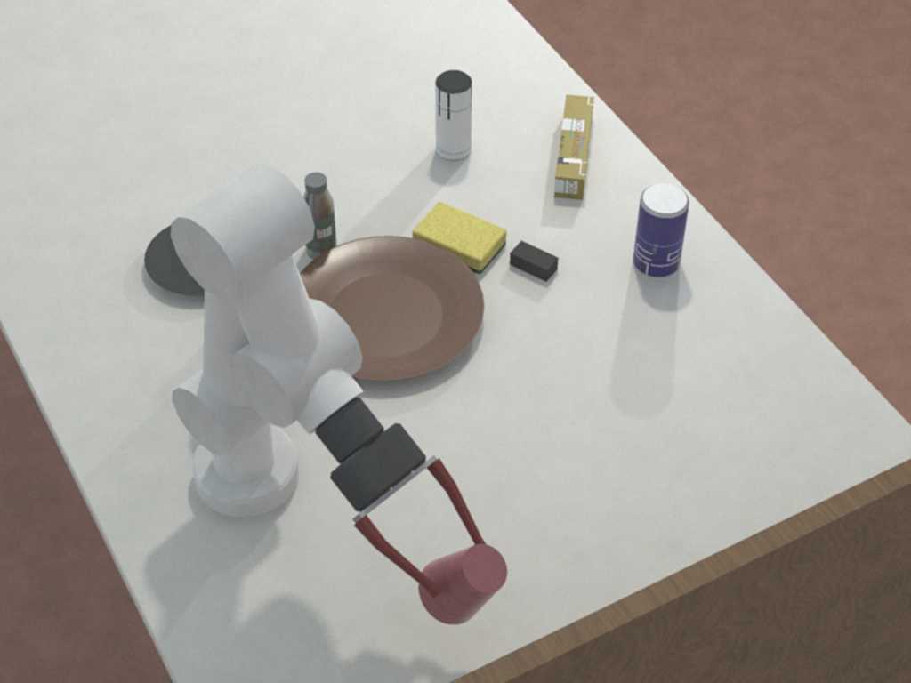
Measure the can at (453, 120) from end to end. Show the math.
Physical size ≈ 13.9 cm
Endpoints: (453, 69), (453, 160)
Size in the image = 160 - 69 = 91 px
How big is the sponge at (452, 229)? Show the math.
Physical size ≈ 11.8 cm
Endpoints: (426, 215), (497, 254)
Size in the image = √((497 - 426)² + (254 - 215)²) = 81 px
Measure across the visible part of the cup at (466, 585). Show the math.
Physical size ≈ 7.0 cm
Endpoints: (439, 558), (484, 603)
Size in the image = √((484 - 439)² + (603 - 558)²) = 64 px
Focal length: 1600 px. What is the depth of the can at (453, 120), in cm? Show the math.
Distance = focal length · physical size / size in the image = 1600 · 13.9 / 91 = 244.4 cm
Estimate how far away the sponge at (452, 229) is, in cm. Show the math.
Distance = focal length · physical size / size in the image = 1600 · 11.8 / 81 = 233.1 cm
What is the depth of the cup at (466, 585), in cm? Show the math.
Distance = focal length · physical size / size in the image = 1600 · 7.0 / 64 = 175.0 cm
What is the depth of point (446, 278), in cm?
219.0
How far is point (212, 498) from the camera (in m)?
1.920
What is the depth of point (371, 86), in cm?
248.5
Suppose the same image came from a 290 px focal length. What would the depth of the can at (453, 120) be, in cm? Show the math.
Distance = focal length · physical size / size in the image = 290 · 13.9 / 91 = 44.3 cm
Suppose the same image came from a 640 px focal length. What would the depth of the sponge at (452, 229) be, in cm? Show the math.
Distance = focal length · physical size / size in the image = 640 · 11.8 / 81 = 93.2 cm
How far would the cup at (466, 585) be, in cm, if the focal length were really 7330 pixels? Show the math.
Distance = focal length · physical size / size in the image = 7330 · 7.0 / 64 = 801.7 cm
